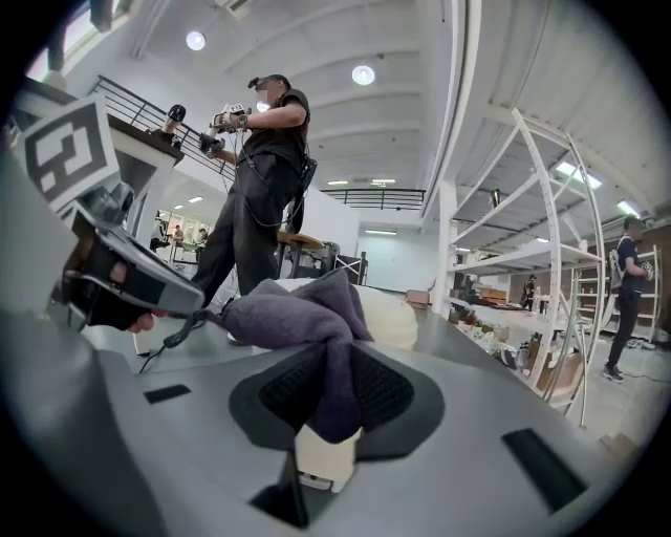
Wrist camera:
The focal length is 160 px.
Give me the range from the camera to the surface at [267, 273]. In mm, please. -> 755 mm
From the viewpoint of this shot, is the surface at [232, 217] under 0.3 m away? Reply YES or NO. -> NO
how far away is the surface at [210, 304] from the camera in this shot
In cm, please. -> 109.5 cm
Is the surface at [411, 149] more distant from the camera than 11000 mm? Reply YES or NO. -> NO
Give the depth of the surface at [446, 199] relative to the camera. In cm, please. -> 233.6 cm
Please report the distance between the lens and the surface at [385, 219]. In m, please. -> 5.033 m
